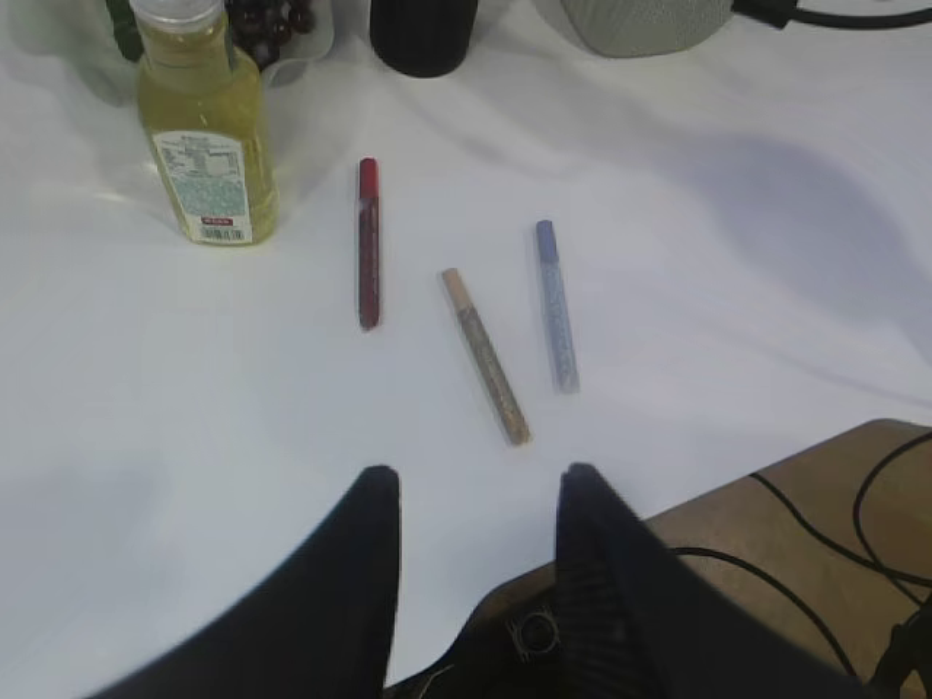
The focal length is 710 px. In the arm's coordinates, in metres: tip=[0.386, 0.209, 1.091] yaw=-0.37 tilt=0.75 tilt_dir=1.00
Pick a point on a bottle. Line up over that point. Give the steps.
Bottle: pixel (206, 131)
Going straight down, the gripper lands at: (371, 572)
Error right in the picture ≈ -0.103 m
Error up in the picture ≈ 0.209 m
Picture right, in the arm's axes = (cos(yaw), sin(yaw)) = (cos(-0.37), sin(-0.37)) = (0.932, -0.362)
Picture up, in the arm's axes = (-sin(yaw), cos(yaw)) = (0.362, 0.932)
Move = error right * picture right + error up * picture up = -0.103 * (0.932, -0.362) + 0.209 * (0.362, 0.932) = (-0.020, 0.232) m
Goal = tip + move = (0.386, 0.209) + (-0.020, 0.232) = (0.366, 0.441) m
Distance to move = sqrt((-0.020)^2 + 0.232^2) = 0.233 m
Lined up before the move (within 0.02 m)? 0.233 >= 0.02, so no
